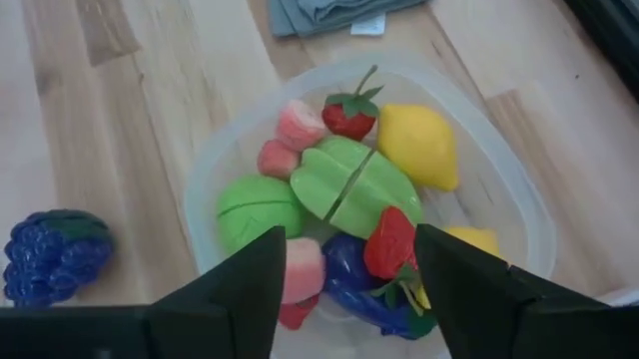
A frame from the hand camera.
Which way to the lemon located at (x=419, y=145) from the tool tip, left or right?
Right
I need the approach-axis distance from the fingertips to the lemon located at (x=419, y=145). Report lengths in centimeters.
8.0cm
